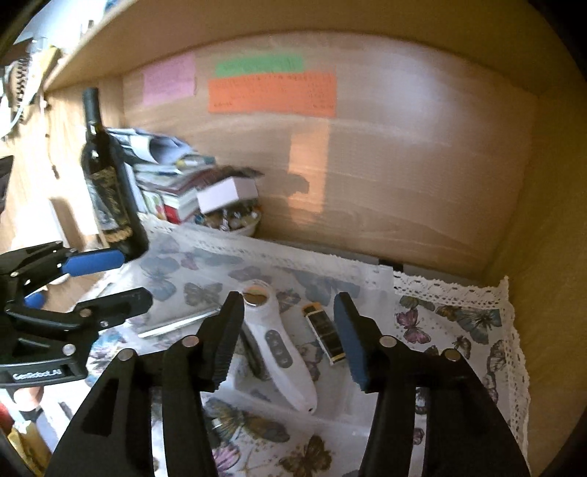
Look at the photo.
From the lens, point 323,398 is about 16.9 centimeters away.
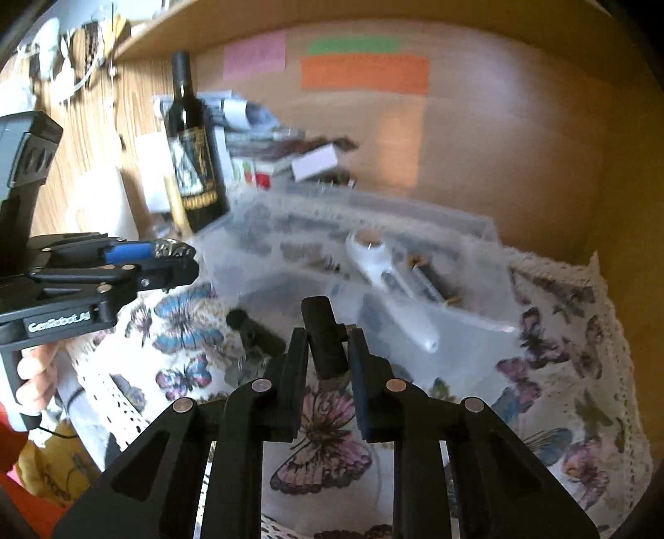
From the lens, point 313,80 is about 32.8 centimeters away.
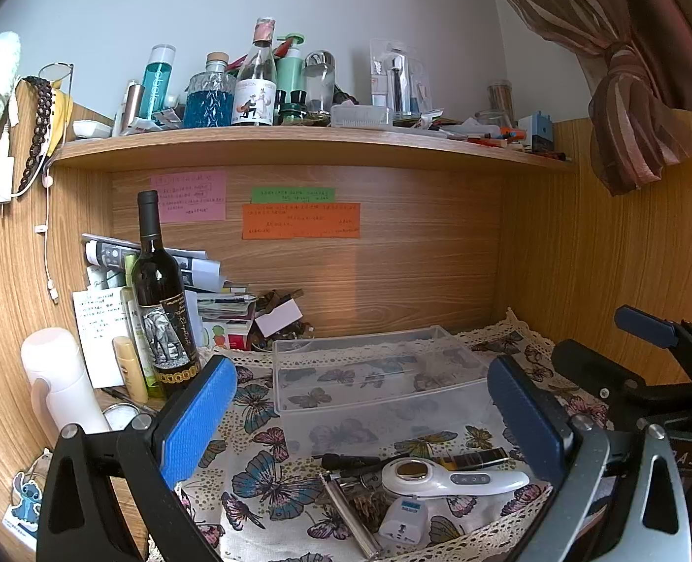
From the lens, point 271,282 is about 52.6 centimeters away.
